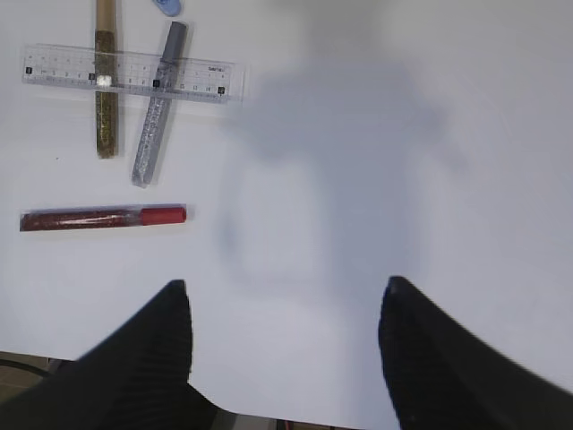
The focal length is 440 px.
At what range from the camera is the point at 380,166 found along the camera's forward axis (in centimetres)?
34.9

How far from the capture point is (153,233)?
35.6 cm

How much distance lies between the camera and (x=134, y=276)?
356mm

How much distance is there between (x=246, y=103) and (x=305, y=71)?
5.3cm

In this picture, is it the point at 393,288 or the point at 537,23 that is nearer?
the point at 393,288

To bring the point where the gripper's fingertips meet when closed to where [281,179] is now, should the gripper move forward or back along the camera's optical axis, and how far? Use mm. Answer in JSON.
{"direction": "forward", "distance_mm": 230}

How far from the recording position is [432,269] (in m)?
0.349

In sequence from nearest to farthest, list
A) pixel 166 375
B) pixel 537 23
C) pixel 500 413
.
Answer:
pixel 500 413 → pixel 166 375 → pixel 537 23

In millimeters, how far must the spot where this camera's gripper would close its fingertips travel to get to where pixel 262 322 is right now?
245

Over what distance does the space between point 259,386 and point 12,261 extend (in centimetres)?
22.4

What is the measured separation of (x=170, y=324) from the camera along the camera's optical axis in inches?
3.83

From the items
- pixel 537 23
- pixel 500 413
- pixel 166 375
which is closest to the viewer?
pixel 500 413

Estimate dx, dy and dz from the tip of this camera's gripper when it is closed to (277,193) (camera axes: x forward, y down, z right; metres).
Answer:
(0.231, -0.029, -0.008)

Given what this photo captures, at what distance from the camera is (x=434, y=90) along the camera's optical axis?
34.6 centimetres

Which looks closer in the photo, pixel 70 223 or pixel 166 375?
pixel 166 375

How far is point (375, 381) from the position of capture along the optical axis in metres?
0.352

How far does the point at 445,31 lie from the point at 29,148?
1.128 feet

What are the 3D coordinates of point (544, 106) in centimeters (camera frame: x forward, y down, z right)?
(34.3, -7.1, 19.8)

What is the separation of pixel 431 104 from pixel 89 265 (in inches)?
11.91

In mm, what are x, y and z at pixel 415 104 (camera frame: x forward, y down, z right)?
(347, -74, 100)

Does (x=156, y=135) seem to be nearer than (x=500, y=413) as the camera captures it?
No

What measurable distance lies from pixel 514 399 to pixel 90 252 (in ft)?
1.148

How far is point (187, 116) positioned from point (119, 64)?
0.218 ft

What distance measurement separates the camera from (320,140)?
35.0 cm

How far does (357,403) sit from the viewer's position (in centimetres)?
35.3

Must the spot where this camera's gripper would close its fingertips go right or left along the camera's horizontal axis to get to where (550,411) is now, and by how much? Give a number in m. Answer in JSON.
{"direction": "right", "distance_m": 0.038}

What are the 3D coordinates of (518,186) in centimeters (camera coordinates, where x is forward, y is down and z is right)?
(34.5, -0.9, 17.9)
